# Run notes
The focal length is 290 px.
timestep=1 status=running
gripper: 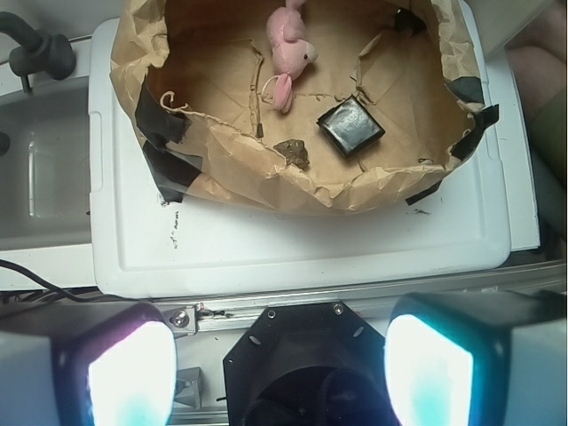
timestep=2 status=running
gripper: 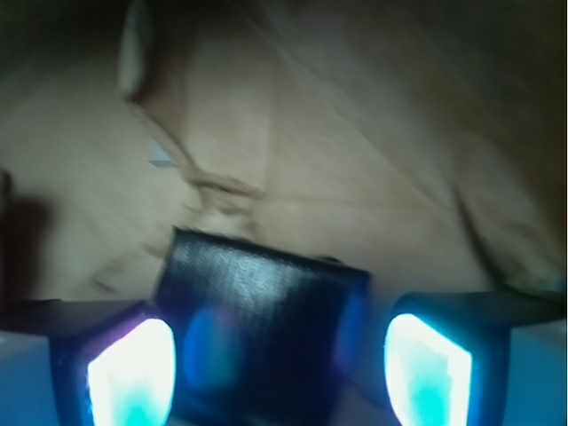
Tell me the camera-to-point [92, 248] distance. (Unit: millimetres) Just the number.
86
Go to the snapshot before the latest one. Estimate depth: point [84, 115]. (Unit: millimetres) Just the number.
294
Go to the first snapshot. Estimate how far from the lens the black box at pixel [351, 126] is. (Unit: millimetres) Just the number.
264
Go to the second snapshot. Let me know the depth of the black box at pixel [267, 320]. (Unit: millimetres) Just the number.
81
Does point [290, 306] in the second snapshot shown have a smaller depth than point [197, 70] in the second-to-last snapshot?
yep
